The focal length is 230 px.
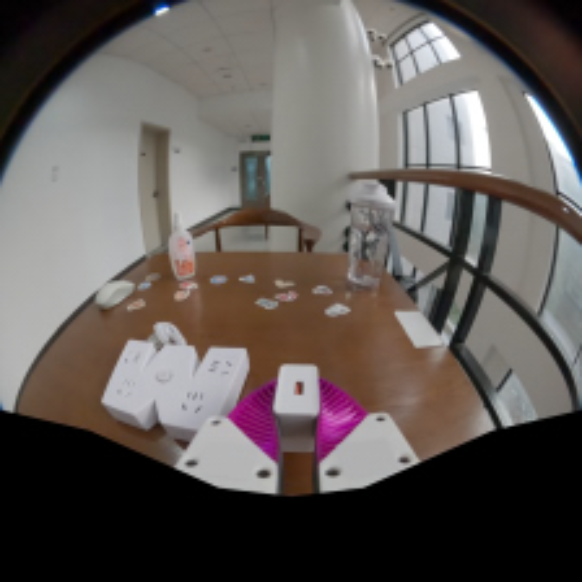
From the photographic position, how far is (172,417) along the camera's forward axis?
5.87 inches

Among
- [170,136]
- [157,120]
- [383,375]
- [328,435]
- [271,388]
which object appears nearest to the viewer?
[328,435]

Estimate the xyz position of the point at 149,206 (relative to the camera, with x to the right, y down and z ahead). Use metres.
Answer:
(-2.262, -1.334, 2.917)

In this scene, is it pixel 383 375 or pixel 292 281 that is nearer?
pixel 383 375

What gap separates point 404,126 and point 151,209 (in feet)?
21.115

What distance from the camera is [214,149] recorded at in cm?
476.8

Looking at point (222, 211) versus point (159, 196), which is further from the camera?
point (222, 211)

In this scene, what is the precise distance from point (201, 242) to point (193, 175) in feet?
5.136

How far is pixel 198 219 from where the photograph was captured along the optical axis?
4626 mm

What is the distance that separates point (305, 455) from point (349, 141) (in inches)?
61.27

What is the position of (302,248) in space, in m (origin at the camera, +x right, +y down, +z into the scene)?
(0.058, -0.218, 1.163)

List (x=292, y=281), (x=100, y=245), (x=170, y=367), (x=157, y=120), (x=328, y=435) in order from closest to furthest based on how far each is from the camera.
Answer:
(x=328, y=435) → (x=170, y=367) → (x=292, y=281) → (x=100, y=245) → (x=157, y=120)

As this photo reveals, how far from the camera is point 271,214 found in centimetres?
111.6

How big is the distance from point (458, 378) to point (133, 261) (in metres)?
3.300

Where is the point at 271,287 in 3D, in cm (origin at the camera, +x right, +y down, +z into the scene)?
(-3.9, -0.6, 45.0)

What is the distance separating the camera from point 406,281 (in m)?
0.737

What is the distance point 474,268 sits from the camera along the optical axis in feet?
1.210

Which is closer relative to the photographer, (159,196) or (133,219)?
(133,219)

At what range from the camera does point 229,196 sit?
6535mm

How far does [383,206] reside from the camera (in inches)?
13.97

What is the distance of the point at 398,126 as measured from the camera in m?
4.499

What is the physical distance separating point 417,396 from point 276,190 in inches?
60.84

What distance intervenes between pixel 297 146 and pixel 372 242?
1.232 meters
